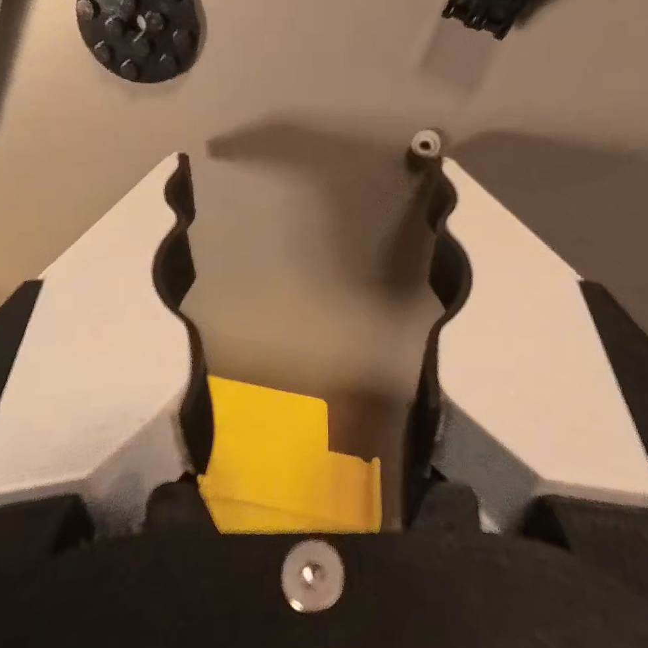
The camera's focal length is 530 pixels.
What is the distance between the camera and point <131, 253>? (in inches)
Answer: 3.8 in
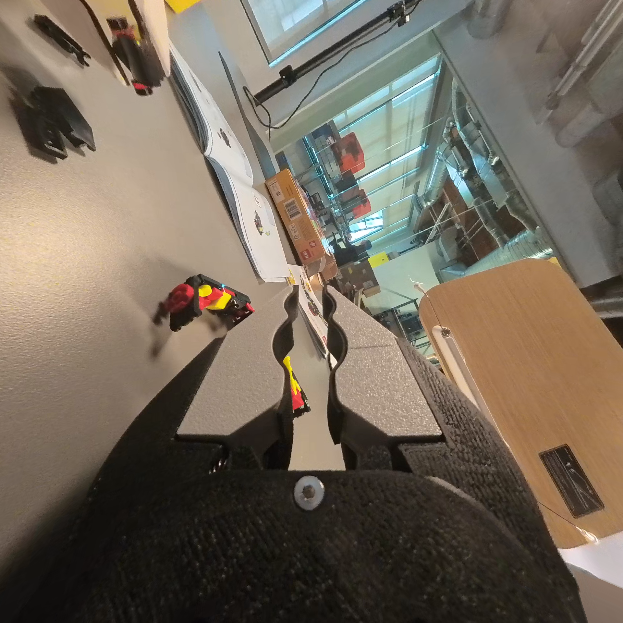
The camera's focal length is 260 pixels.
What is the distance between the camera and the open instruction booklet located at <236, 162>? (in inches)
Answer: 12.0 in
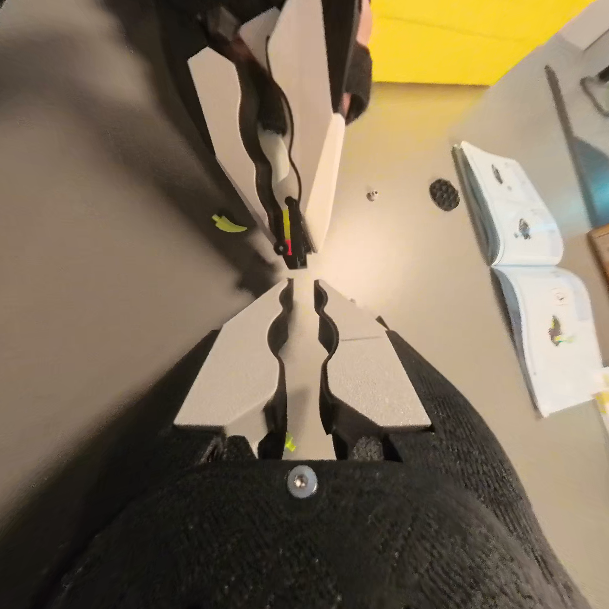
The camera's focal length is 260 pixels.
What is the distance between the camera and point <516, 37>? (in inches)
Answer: 10.1 in
